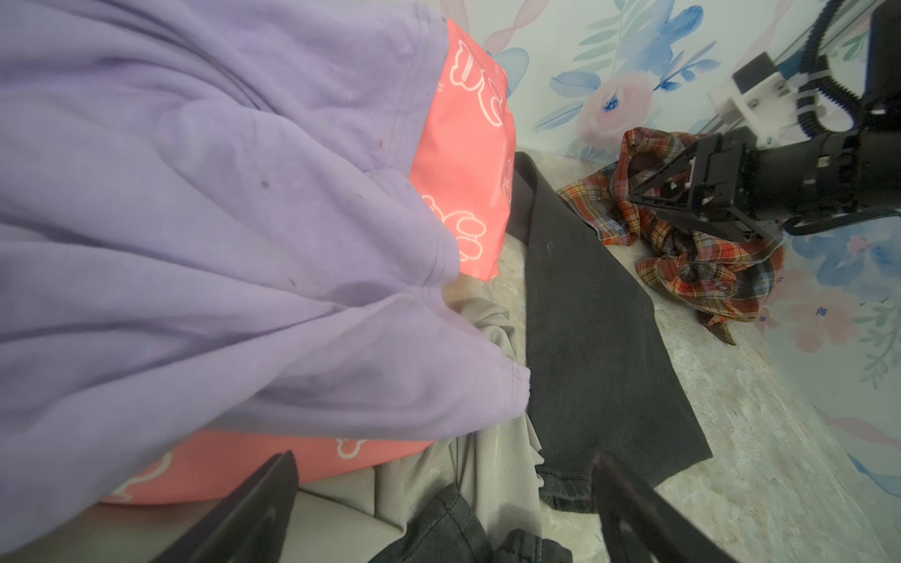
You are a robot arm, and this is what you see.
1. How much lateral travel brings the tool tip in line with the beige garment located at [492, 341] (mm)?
right: 38 millimetres
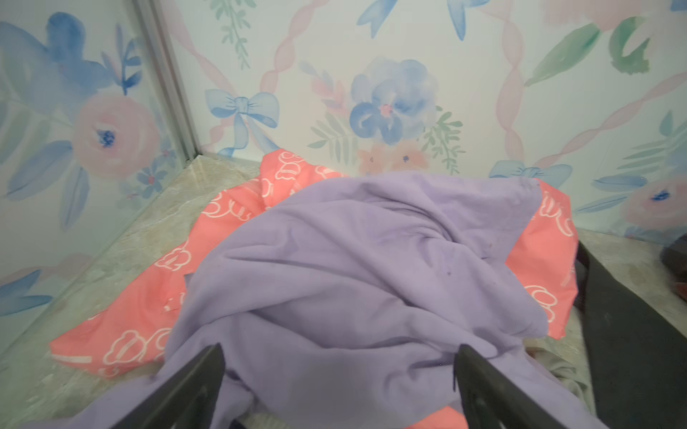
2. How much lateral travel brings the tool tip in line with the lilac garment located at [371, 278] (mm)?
right: 28 millimetres
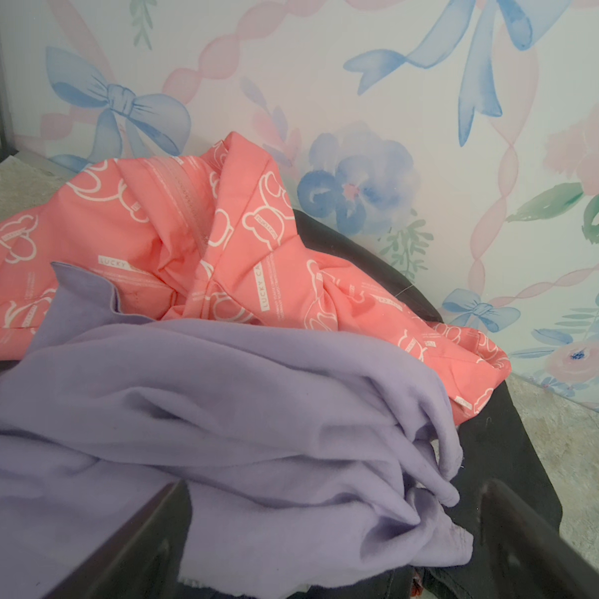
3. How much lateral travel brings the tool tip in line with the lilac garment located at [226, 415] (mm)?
left: 54 millimetres
